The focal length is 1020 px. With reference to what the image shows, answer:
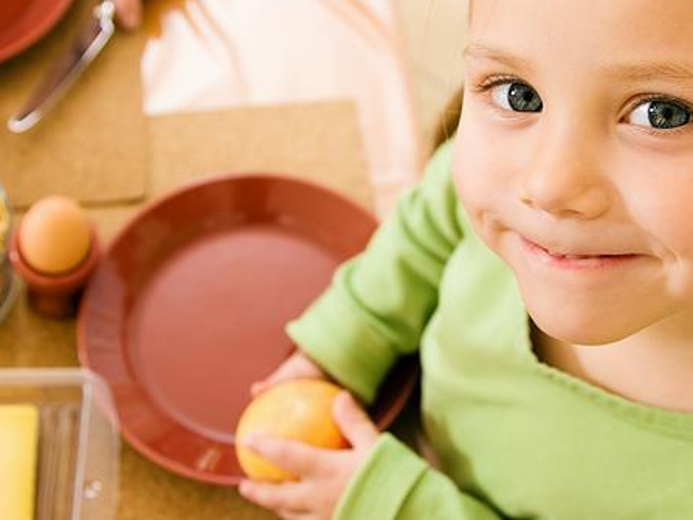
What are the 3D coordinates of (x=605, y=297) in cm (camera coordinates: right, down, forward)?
(15, 2, 60)

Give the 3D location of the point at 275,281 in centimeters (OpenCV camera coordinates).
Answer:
(-6, 2, 91)

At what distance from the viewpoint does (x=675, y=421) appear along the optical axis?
0.70 m

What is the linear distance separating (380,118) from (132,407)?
0.36m

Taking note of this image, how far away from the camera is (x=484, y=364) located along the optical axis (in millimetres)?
798

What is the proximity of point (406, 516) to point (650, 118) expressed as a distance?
0.35 meters

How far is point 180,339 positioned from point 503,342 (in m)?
0.28

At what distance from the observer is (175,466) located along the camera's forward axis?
0.79 meters

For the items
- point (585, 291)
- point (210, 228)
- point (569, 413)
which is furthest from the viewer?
point (210, 228)

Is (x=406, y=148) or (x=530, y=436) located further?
(x=406, y=148)

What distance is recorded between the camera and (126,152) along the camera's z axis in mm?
959

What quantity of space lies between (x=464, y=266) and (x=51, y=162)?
395 millimetres

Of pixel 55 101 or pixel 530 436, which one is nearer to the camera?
pixel 530 436

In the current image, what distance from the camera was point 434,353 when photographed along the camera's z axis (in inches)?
32.9

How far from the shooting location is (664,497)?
69cm

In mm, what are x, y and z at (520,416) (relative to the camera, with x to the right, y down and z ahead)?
(132, 118, 777)

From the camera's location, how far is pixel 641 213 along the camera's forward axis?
0.55 meters

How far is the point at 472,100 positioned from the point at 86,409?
1.32 feet

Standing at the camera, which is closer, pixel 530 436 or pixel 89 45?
pixel 530 436

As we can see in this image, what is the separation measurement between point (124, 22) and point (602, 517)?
655mm

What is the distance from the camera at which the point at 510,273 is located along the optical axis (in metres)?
0.81

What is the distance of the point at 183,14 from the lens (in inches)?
41.2

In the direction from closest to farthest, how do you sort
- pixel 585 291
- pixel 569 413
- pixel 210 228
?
1. pixel 585 291
2. pixel 569 413
3. pixel 210 228
